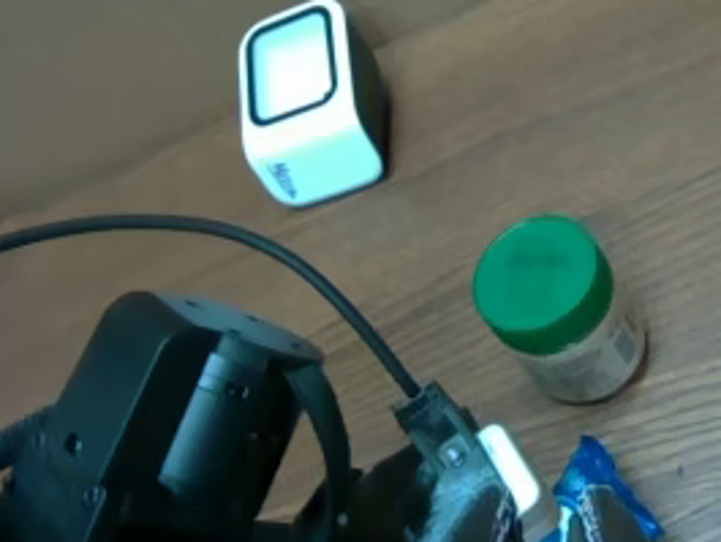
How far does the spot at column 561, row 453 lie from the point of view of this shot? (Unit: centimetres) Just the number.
45.2
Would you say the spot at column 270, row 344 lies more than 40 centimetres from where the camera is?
nope
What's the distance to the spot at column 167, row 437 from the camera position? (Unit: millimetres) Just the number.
276
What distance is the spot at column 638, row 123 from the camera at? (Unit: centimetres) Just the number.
54.2
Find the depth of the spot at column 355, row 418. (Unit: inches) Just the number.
21.2
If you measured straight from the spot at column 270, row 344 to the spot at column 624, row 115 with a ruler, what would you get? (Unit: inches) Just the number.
13.8
